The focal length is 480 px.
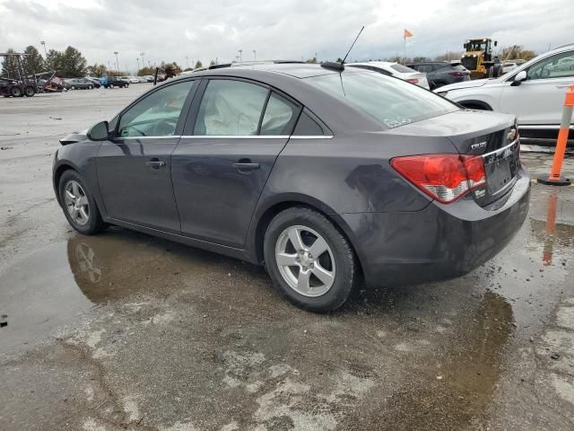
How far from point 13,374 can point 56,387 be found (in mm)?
331

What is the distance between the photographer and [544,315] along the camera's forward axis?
10.0ft

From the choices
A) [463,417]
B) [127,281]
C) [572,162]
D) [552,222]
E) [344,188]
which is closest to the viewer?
[463,417]

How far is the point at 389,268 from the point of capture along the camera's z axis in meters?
2.80

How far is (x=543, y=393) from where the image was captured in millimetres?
2332

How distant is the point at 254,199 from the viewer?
3250mm

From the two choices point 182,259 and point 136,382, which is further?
point 182,259

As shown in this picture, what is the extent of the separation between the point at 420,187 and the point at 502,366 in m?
1.06

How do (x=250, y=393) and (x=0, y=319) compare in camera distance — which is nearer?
(x=250, y=393)

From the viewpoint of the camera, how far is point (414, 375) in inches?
99.5

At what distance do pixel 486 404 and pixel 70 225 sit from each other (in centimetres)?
456

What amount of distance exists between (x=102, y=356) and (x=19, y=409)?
0.51 meters

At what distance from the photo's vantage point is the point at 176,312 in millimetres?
3303

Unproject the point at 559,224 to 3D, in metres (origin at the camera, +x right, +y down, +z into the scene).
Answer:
(2.69, 0.09, 4.71)

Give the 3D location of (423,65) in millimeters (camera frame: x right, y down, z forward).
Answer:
(6243, -6816, 21750)

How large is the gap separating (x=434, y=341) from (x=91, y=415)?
1.91 m

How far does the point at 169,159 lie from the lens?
375 centimetres

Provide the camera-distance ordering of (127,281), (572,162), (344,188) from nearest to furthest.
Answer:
(344,188), (127,281), (572,162)

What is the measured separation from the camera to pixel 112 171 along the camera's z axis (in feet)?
14.1

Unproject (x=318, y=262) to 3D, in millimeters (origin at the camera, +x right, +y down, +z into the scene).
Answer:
(207, 306, 3100)

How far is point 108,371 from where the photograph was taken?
2668 mm

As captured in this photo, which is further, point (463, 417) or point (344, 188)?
point (344, 188)

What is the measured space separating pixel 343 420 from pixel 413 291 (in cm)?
145
